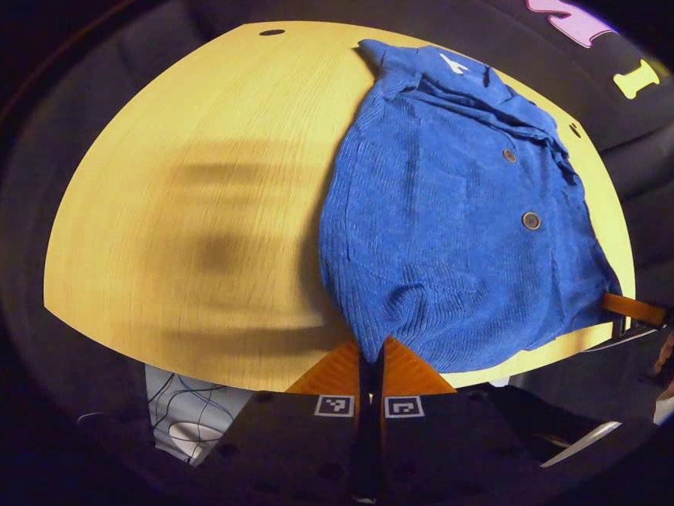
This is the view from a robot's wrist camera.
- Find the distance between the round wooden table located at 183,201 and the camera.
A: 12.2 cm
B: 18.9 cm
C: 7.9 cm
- B
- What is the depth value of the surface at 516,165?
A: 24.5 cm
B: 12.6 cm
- A
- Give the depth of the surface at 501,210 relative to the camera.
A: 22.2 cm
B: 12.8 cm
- A
